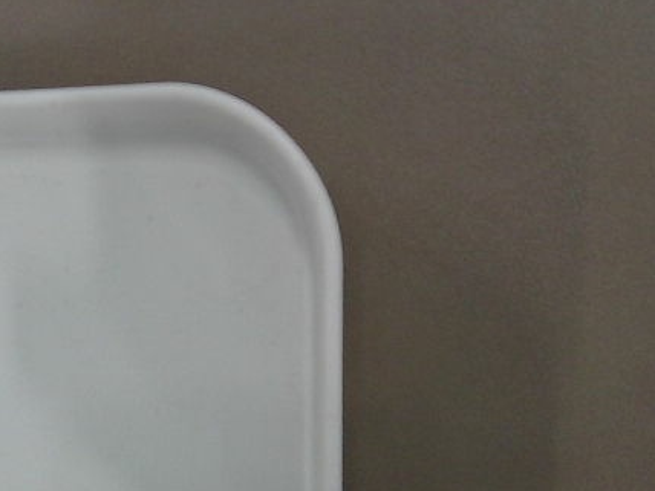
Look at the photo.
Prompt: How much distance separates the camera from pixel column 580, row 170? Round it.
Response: approx. 0.16m

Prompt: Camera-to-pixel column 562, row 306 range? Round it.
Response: approx. 0.16m

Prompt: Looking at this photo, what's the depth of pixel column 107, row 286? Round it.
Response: approx. 0.16m

